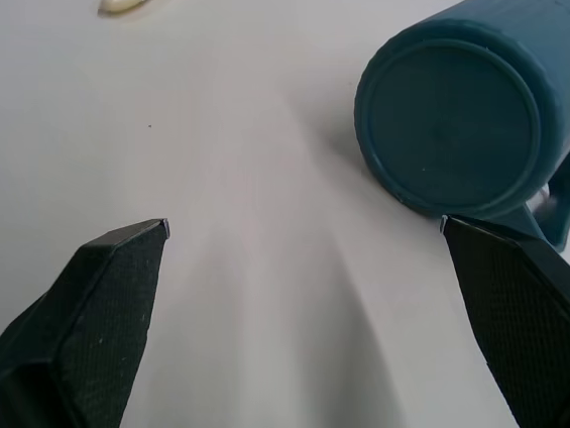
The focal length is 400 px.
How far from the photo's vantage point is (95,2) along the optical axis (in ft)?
0.73

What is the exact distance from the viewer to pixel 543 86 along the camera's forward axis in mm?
114

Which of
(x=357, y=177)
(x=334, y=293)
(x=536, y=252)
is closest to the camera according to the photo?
(x=536, y=252)

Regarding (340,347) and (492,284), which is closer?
(492,284)

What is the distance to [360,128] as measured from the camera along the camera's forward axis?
0.16m

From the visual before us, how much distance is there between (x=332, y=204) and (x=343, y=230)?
0.01 m

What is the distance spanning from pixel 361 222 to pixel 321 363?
61 mm

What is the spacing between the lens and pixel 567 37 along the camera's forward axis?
131mm

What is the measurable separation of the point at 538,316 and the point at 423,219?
106 millimetres

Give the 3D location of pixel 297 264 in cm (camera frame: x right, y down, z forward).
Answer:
(0.4, 1.8, 14.2)

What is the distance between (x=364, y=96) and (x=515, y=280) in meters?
0.10

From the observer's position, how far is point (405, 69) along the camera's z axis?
0.445 ft

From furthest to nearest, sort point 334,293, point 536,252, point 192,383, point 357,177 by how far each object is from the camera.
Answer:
point 357,177
point 334,293
point 192,383
point 536,252

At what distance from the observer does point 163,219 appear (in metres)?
0.10

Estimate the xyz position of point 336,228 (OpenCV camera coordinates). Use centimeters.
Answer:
(2.0, 0.6, 15.6)

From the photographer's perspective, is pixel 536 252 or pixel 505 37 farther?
pixel 505 37

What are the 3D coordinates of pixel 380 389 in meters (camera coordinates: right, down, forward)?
(0.029, 0.052, 0.119)

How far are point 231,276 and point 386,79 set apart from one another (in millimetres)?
89

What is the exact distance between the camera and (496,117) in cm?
12.5

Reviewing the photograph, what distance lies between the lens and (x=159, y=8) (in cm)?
23.4

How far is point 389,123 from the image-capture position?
151mm

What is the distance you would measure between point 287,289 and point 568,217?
0.441 ft
